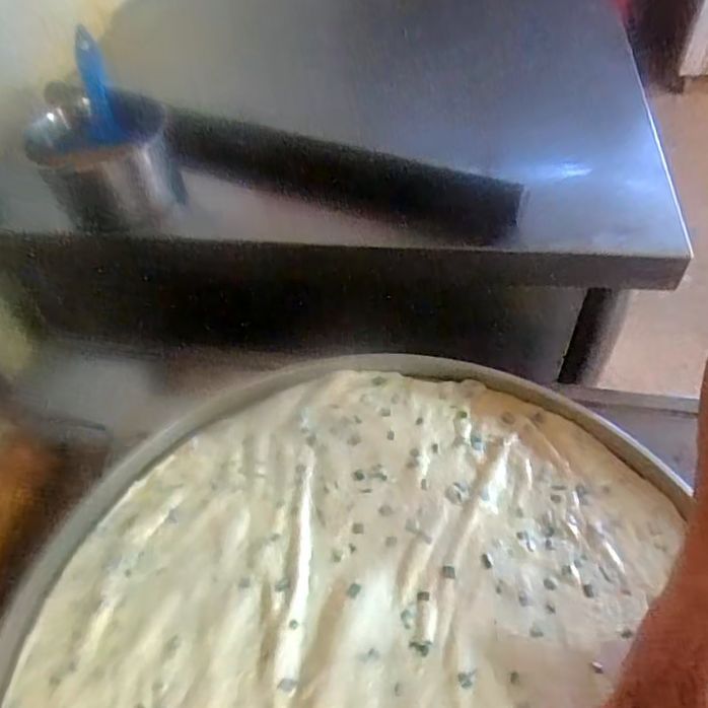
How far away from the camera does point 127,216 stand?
0.652m

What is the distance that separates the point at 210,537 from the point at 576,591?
299 mm

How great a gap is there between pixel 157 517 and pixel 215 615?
102mm

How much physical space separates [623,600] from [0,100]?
93.4cm

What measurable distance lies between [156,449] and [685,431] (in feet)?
1.663

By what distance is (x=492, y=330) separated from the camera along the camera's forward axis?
0.712m

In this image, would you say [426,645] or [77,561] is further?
[77,561]

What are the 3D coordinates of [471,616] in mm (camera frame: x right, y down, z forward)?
(89, 200, 452)

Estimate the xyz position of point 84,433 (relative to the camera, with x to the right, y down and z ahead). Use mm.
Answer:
(-277, 82, 609)

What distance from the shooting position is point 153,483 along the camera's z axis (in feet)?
1.738

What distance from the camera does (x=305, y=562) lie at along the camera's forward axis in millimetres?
484

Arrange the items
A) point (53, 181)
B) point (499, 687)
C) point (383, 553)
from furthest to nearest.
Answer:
1. point (53, 181)
2. point (383, 553)
3. point (499, 687)

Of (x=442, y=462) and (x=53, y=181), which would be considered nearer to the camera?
(x=442, y=462)

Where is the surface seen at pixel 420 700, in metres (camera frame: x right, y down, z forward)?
(0.047, 0.244, 0.417)

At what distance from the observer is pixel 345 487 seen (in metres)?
0.522

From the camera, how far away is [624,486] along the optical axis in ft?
1.653

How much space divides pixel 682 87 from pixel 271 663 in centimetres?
207.8

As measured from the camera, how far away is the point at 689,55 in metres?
1.799

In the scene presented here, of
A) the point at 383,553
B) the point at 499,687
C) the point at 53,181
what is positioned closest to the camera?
the point at 499,687

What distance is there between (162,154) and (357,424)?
370 mm

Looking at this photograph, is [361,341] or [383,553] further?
[361,341]

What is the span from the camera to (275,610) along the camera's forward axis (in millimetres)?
461

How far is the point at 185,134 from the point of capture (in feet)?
2.260
